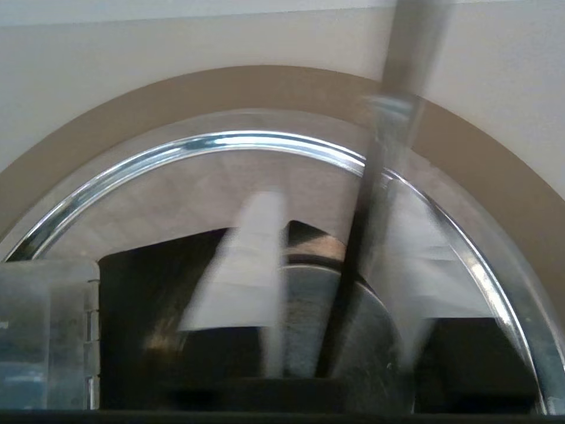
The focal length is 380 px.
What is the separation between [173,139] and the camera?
186mm

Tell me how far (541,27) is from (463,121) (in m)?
0.064

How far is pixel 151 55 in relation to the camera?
0.698ft

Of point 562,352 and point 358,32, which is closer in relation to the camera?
point 562,352

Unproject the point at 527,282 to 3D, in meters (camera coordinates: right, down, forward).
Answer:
(0.085, 0.024, 0.128)

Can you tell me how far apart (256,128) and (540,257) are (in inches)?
4.97

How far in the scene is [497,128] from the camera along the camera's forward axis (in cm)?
15.4

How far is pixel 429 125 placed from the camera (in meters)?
0.157

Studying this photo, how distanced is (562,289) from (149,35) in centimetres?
23.3

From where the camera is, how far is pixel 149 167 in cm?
18.6

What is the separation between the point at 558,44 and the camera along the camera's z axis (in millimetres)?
164

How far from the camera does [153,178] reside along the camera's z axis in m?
0.185

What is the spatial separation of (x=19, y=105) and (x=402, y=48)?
207 millimetres

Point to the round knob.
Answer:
(315,318)

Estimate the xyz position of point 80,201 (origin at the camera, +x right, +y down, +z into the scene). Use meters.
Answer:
(-0.096, -0.005, 0.185)

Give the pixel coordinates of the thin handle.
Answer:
[373, 195]

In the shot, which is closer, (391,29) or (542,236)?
(542,236)

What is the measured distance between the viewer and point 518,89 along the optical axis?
160 millimetres
